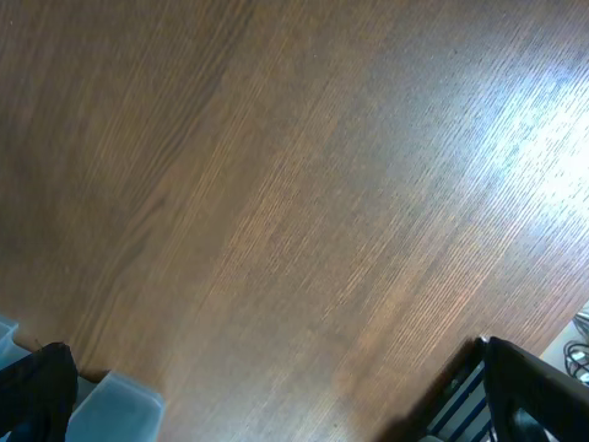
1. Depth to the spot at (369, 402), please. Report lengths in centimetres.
Approximately 40.3cm
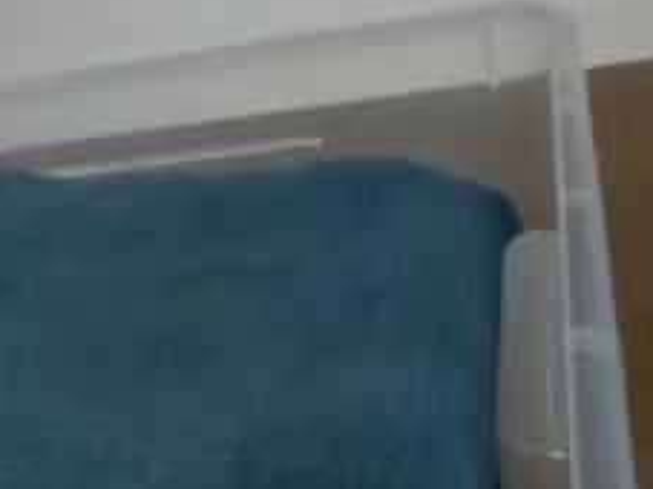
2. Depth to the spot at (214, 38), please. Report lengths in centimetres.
Approximately 63.0cm
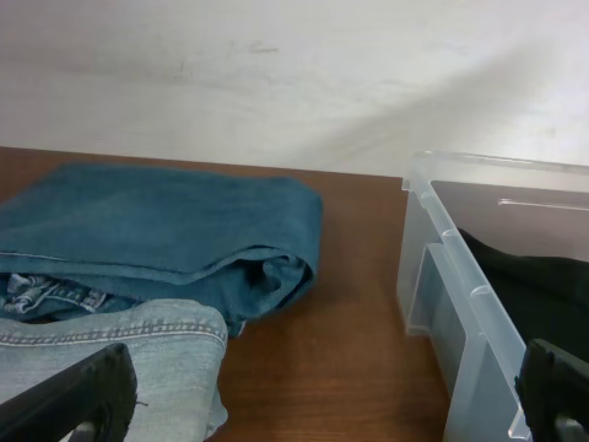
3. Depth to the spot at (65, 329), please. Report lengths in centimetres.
Approximately 25.3cm
